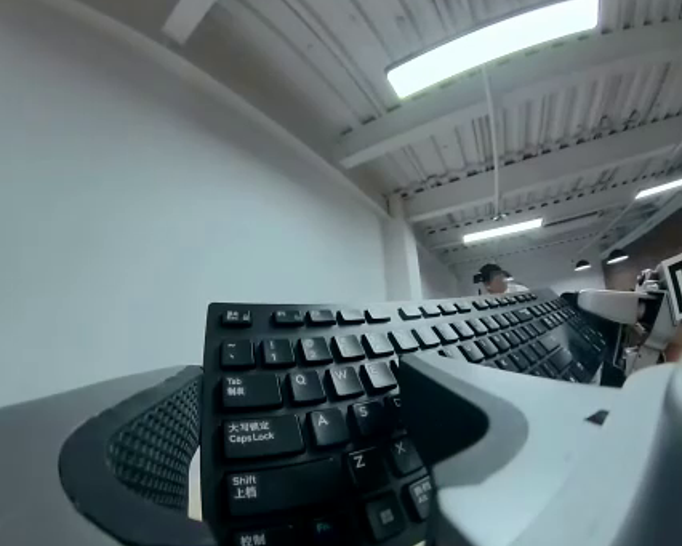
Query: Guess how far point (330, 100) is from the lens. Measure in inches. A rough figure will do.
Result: 67 in
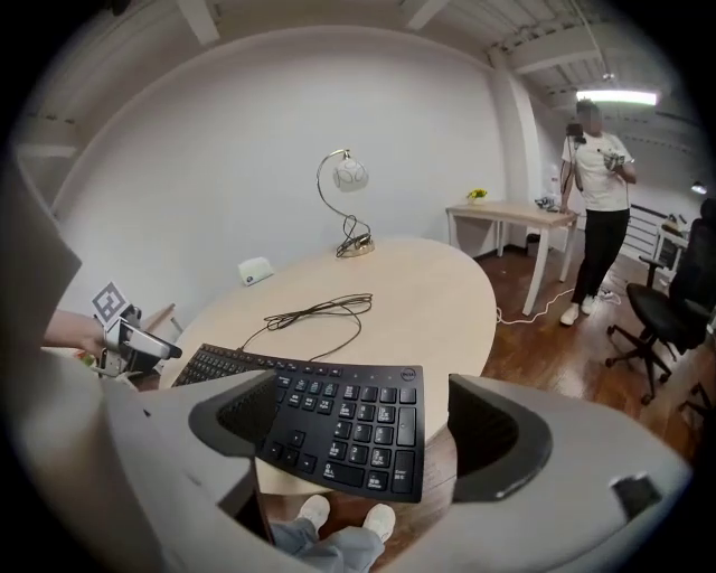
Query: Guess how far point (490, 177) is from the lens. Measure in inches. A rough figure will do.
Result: 59 in
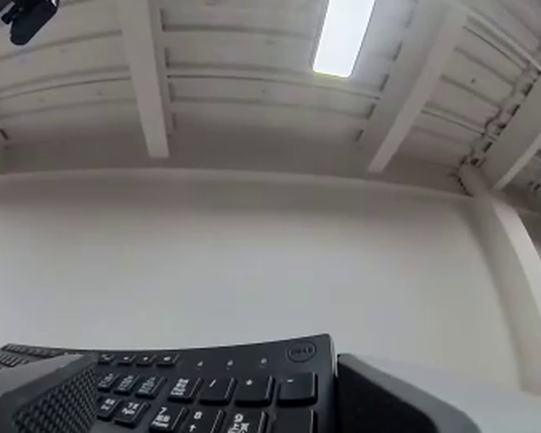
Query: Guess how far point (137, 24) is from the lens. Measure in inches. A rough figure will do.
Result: 36 in
